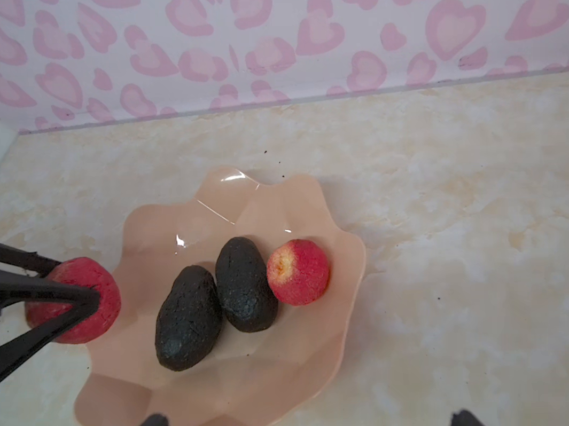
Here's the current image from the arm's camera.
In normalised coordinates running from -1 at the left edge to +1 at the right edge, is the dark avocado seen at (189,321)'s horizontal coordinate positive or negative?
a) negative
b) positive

a)

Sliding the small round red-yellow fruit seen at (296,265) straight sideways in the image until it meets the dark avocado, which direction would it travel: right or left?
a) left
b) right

a)

